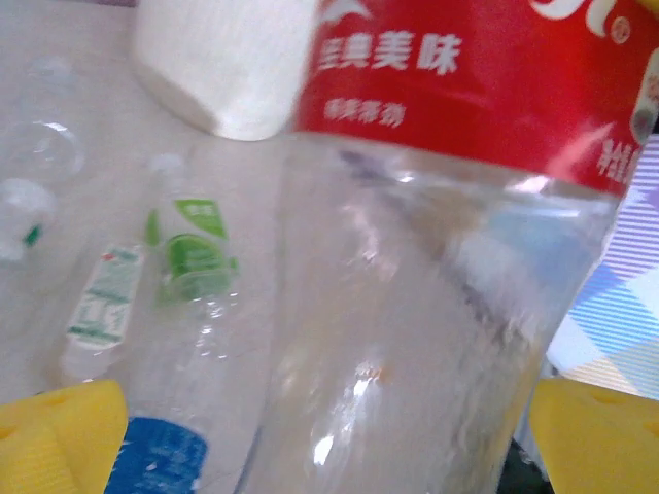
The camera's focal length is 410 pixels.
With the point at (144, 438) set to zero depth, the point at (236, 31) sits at 17 centimetres.
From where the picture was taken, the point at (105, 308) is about 26 centimetres away.
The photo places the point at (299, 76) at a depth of 46 centimetres.
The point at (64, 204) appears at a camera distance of 34 centimetres.
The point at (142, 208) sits 39 centimetres from the camera.
